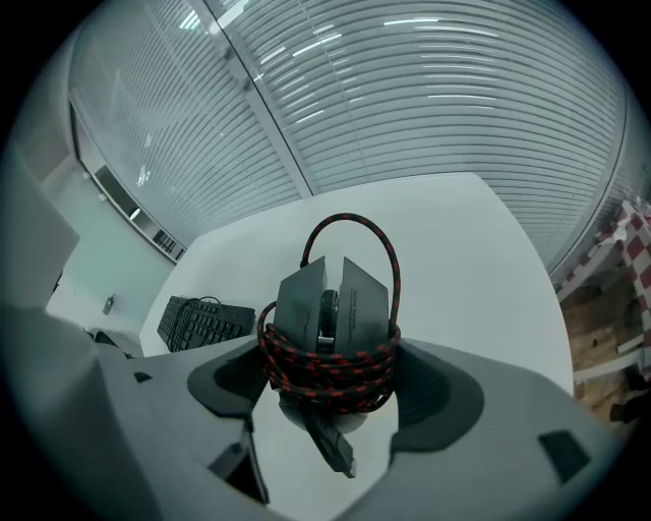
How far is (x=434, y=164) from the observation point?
306 mm

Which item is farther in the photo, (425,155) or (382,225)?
(425,155)

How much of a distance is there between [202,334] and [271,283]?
14.5 cm

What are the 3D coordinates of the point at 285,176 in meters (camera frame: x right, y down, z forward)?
(-0.121, -0.247, 0.416)

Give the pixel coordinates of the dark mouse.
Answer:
[331,300]

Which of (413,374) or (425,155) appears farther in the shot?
(425,155)

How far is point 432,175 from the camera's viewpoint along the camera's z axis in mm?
288

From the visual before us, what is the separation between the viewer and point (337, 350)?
0.073 meters

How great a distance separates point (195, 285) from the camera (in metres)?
0.385

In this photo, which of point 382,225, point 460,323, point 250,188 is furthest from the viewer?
point 250,188

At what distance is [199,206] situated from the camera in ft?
1.862

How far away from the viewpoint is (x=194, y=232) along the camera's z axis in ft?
2.388

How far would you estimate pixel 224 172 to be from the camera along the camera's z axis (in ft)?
1.392

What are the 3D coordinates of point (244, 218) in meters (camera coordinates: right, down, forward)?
(-0.306, -0.156, 0.528)

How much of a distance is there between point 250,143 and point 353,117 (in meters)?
0.284

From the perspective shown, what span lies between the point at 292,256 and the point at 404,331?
0.217 m

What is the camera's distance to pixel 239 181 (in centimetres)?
44.4

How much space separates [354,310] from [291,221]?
326 mm
